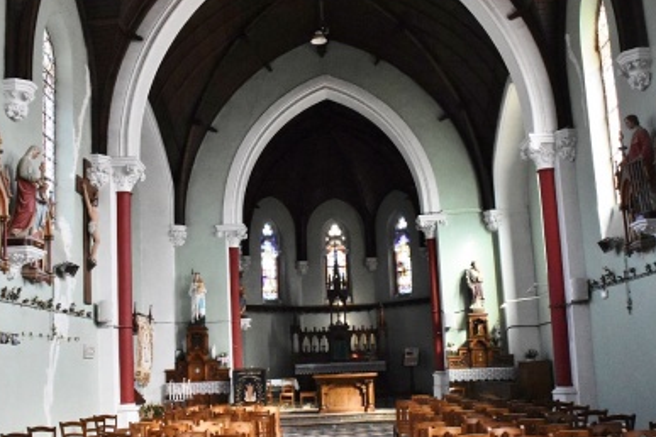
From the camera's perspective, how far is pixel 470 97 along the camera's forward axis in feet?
72.0

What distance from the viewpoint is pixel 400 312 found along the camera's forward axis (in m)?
31.4

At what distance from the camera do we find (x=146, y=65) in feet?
52.2

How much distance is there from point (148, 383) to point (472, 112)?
11.0 meters

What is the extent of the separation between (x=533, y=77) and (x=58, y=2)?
8583 mm

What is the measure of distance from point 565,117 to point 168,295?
36.7 feet

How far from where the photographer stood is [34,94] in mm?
11892

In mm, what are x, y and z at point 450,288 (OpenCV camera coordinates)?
(3292, 1905, 22333)

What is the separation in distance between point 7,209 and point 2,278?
0.96 meters

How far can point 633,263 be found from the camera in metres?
12.3

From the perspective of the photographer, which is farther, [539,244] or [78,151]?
[539,244]

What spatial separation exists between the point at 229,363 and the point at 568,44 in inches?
468

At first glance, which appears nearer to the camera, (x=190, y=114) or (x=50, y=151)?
(x=50, y=151)

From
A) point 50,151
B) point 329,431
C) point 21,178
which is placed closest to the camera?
point 21,178

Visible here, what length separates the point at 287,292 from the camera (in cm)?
3223

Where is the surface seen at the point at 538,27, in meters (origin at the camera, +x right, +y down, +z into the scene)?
(3.89, -3.54, 15.47)

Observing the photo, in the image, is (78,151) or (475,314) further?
(475,314)

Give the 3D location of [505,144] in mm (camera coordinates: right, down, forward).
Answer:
(4606, -1908, 21540)

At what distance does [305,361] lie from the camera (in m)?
31.0

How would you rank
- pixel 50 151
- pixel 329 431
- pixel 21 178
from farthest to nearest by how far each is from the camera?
1. pixel 329 431
2. pixel 50 151
3. pixel 21 178

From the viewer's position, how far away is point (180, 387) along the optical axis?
67.4 ft

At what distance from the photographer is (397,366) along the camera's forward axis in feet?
103

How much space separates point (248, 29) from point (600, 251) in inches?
427
